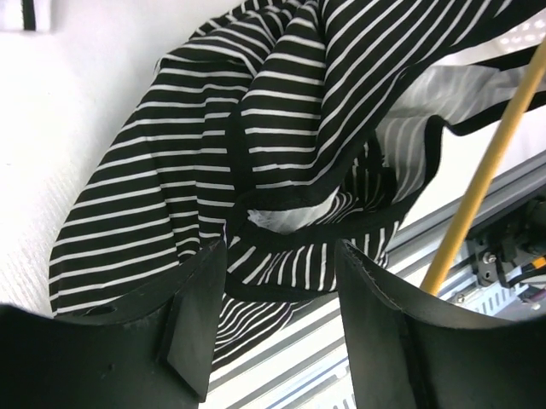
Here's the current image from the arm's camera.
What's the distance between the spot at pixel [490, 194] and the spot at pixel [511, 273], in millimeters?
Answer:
A straight line from the spot at pixel [490, 194] to the spot at pixel [511, 273] would be 97 millimeters long.
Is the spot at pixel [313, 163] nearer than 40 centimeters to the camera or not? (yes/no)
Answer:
Yes
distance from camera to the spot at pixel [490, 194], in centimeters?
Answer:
The camera sees the spot at pixel [490, 194] at a depth of 36.3 centimeters.
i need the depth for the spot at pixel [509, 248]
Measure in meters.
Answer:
The spot at pixel [509, 248] has a depth from the camera of 0.363 meters.
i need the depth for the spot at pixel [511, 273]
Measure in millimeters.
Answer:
Along the camera's viewing axis, the spot at pixel [511, 273] is 377 millimeters out.
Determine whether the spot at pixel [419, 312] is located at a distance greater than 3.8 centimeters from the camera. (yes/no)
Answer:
Yes
